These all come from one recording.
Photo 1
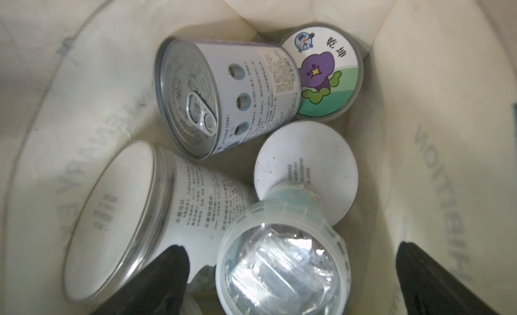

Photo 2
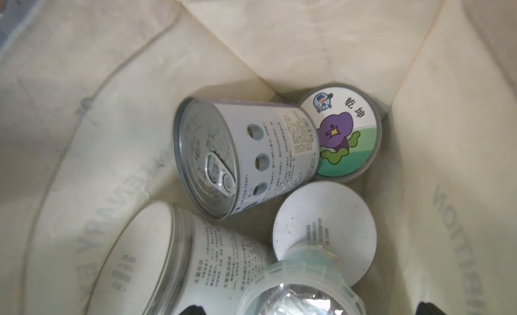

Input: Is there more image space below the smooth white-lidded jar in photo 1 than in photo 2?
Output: yes
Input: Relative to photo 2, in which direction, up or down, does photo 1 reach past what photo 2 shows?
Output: down
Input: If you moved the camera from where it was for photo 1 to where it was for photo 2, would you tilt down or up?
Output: up
